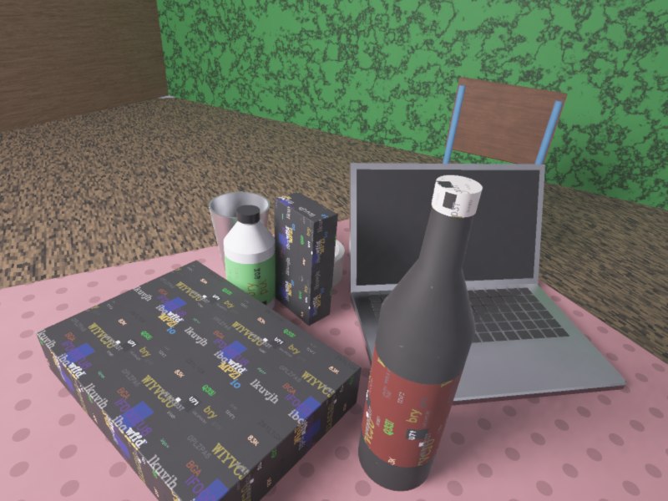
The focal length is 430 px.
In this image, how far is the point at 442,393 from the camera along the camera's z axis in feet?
1.133

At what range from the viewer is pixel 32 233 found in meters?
2.135

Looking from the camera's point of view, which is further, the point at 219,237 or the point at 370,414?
the point at 219,237

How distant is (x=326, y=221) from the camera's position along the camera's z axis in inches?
20.85

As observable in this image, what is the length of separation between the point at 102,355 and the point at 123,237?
74.54 inches

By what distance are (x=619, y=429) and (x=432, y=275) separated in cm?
36.4

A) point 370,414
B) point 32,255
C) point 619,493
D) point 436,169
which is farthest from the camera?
point 32,255

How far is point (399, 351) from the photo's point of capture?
32.9 centimetres

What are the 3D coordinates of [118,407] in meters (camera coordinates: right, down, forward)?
(-0.201, 0.146, 0.404)

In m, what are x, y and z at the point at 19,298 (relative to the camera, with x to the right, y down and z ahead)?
(-0.443, 0.068, 0.610)

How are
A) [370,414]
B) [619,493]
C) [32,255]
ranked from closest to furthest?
[370,414]
[619,493]
[32,255]

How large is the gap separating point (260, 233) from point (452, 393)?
1.037 feet

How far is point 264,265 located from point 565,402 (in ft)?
1.340

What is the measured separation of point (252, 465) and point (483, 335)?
36.2 cm

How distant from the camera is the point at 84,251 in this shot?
79.98 inches

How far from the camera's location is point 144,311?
0.519 m

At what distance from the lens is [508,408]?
19.92 inches

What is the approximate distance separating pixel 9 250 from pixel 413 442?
2267 mm

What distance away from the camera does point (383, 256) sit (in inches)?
25.86

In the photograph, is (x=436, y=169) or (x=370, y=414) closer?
(x=370, y=414)

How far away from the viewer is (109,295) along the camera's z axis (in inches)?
24.79

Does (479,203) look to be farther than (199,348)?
Yes

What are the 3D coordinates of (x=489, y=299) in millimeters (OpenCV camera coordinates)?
(238, 75, 662)
